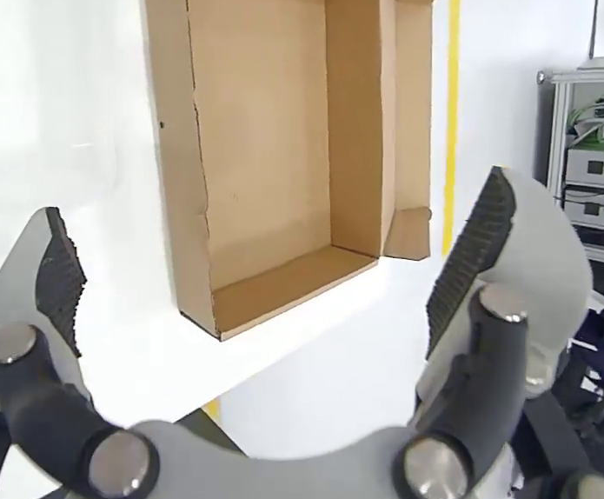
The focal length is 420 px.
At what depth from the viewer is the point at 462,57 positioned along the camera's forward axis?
1.950 metres

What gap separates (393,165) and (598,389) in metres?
3.252

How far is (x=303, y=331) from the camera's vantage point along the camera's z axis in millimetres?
508

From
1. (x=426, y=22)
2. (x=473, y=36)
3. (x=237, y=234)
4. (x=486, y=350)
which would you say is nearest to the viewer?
(x=486, y=350)

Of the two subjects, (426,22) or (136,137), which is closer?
(136,137)

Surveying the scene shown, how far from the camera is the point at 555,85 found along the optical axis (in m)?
2.767

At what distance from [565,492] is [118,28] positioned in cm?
34.5

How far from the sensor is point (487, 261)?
95mm

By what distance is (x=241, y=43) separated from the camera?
0.355m

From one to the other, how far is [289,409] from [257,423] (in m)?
0.146

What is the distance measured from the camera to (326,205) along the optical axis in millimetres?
482

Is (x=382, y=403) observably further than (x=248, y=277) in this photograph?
Yes

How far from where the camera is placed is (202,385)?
422 millimetres

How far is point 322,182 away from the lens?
46.9cm

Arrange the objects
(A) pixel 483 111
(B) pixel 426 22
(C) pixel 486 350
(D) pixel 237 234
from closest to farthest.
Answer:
(C) pixel 486 350
(D) pixel 237 234
(B) pixel 426 22
(A) pixel 483 111

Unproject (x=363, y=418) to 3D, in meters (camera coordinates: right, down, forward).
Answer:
(0.261, 0.776, 2.057)

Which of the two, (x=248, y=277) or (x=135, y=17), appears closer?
(x=135, y=17)

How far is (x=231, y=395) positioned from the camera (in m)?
1.487

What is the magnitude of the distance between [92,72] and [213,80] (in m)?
0.099

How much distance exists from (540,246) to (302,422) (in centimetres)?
181.5

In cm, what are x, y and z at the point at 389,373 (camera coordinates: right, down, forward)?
(39.3, 58.9, 210.8)

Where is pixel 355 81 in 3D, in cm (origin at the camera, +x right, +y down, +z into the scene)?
(5.0, -17.2, 41.7)

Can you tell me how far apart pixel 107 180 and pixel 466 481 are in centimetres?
31.4
